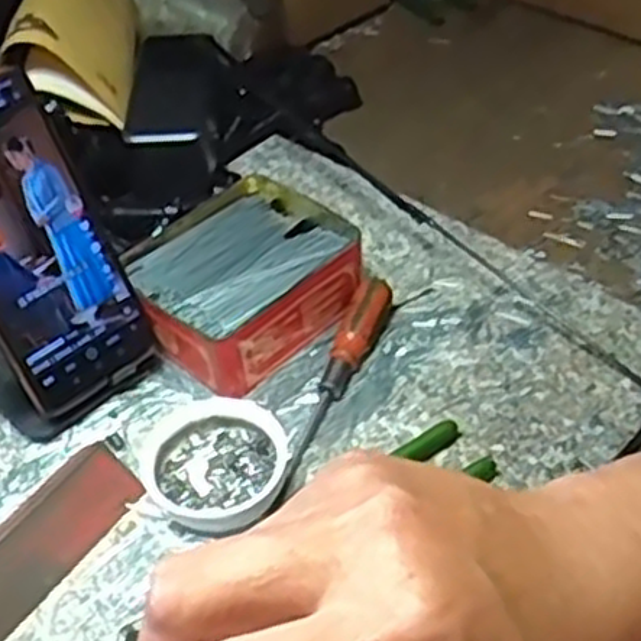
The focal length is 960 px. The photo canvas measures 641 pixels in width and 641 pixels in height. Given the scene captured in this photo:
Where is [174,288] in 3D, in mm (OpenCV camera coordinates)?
(-85, -17, 565)

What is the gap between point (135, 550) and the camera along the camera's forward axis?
1.569ft

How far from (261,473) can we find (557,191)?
0.343 metres

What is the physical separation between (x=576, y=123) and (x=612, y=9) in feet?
0.559

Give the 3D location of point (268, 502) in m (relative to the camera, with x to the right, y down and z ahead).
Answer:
(-0.026, 0.092, 0.478)

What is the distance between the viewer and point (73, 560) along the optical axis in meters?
0.473

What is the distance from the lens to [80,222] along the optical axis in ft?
1.705

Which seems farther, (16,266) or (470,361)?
(470,361)

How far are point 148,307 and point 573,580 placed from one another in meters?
0.377

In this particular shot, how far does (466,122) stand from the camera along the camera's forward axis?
31.02 inches

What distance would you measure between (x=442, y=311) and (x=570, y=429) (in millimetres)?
115

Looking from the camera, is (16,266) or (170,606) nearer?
(170,606)

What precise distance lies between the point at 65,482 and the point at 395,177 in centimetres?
37.0

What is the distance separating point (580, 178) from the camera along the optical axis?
71.1 centimetres

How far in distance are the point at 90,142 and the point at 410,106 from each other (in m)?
0.289

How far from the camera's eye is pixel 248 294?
560 millimetres

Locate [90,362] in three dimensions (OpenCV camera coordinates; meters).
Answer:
(-0.126, 0.024, 0.530)

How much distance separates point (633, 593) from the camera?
0.221 m

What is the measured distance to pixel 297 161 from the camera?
71.8 centimetres

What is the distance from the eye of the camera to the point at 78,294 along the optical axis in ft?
1.716

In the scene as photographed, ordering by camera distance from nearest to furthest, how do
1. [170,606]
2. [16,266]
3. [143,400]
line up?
[170,606] < [16,266] < [143,400]

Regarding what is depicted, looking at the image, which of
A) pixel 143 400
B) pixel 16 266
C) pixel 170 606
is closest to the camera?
pixel 170 606
